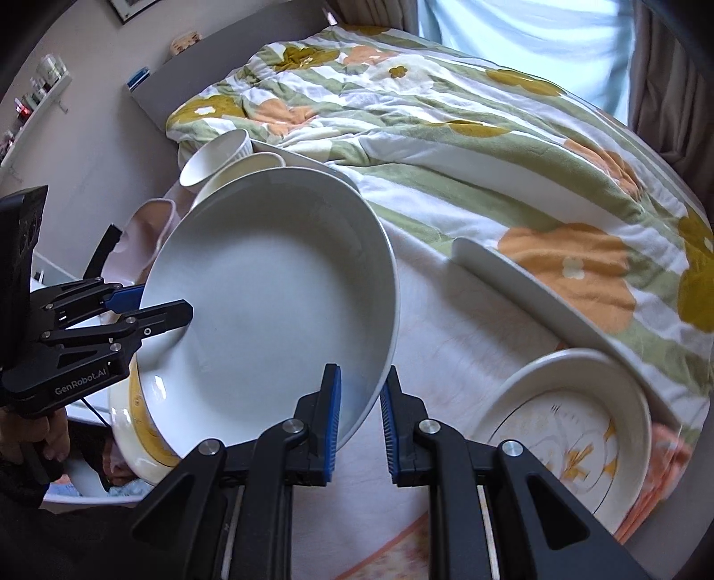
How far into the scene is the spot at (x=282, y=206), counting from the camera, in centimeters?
about 15.9 cm
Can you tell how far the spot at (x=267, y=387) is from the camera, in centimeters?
about 13.9 cm
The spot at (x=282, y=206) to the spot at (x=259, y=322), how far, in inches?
about 2.8 in
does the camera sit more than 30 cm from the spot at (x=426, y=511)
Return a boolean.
false
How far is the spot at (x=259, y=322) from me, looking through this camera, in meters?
about 0.154 m
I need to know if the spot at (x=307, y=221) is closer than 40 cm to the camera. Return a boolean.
true
